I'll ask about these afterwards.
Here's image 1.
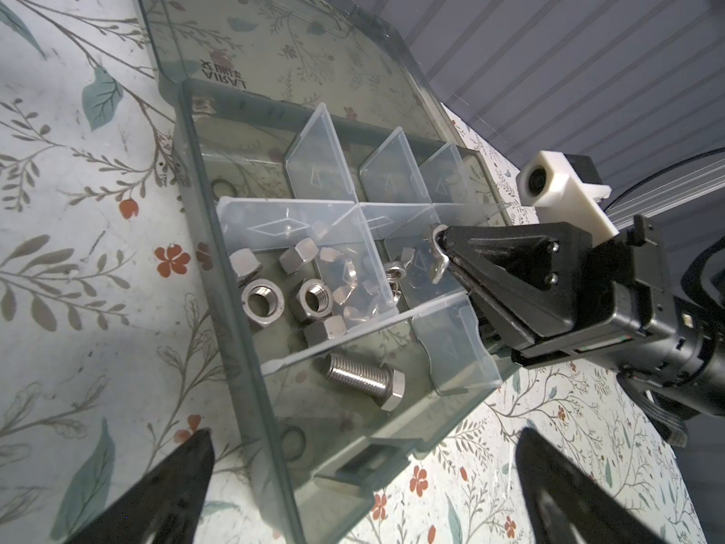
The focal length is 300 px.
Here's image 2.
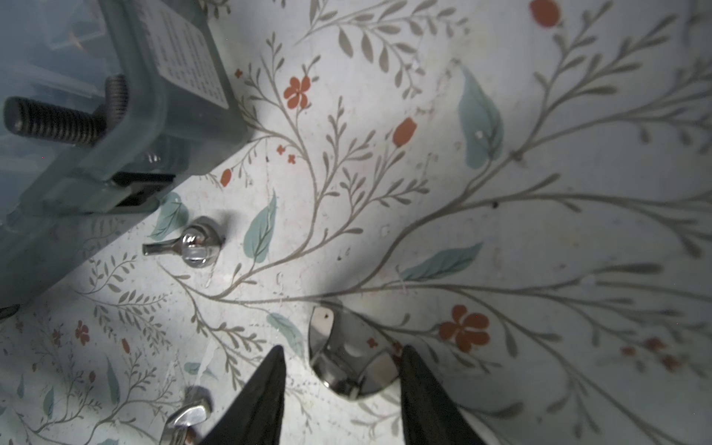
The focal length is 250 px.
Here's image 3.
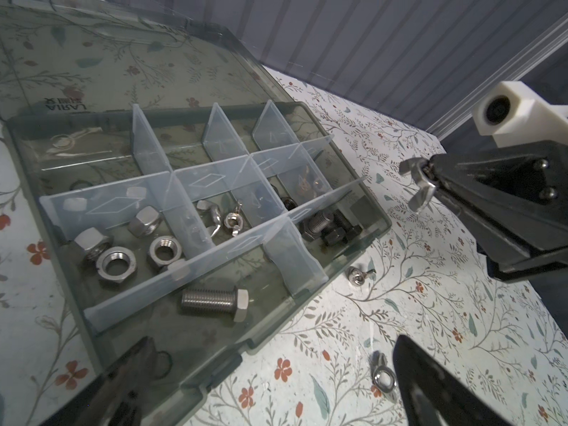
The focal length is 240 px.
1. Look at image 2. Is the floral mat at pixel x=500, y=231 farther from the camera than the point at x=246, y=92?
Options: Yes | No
No
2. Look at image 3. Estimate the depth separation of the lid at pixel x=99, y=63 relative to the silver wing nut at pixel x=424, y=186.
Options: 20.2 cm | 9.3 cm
9.3 cm
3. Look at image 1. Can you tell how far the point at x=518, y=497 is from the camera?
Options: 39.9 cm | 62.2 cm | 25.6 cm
25.6 cm
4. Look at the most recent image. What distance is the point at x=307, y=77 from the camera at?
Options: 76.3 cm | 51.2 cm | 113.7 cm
51.2 cm
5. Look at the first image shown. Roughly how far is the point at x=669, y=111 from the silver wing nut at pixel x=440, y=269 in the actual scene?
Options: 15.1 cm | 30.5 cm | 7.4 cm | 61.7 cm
61.7 cm
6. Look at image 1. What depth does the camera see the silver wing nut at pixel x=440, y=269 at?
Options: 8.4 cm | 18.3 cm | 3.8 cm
18.3 cm
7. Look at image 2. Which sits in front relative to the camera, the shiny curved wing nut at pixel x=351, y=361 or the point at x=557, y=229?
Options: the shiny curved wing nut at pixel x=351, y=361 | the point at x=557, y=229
the point at x=557, y=229
